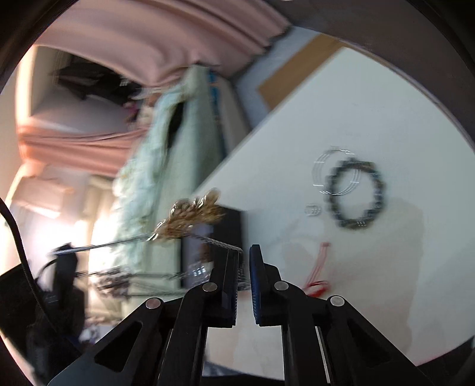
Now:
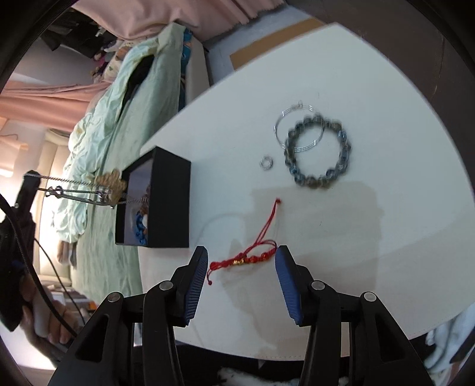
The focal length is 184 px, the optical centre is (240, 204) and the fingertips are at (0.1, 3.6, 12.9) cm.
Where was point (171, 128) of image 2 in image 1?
[219, 178]
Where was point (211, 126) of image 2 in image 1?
[257, 176]
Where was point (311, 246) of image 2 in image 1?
[358, 283]
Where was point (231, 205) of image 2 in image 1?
[283, 250]
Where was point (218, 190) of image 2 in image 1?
[270, 237]
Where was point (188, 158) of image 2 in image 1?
[240, 207]
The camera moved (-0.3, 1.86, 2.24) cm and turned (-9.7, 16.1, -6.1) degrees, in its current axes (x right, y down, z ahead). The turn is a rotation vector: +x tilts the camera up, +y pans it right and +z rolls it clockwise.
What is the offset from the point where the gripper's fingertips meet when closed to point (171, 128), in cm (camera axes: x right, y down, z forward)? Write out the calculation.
Match in image 1: (219, 178)
Lens distortion: too large to triangulate
Depth by eye ≈ 28.9 cm
Right of the camera ≈ -12.2 cm
Down from the camera ≈ -13.5 cm
From the fingertips = (right, down, depth) − fingertips = (-12.2, -13.5, 28.9) − (0.1, 3.6, 12.9) = (-12.3, -17.1, 16.0) cm
Is that point where the fingertips would close? no
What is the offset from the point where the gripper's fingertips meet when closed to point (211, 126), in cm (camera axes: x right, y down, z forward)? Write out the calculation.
Match in image 1: (257, 176)
Lens distortion: too large to triangulate
Depth by eye ≈ 22.8 cm
Right of the camera ≈ -3.8 cm
Down from the camera ≈ -10.4 cm
From the fingertips = (right, down, depth) − fingertips = (-3.8, -10.4, 22.8) − (0.1, 3.6, 12.9) = (-3.9, -14.0, 9.9) cm
Is that point where the fingertips would close? no
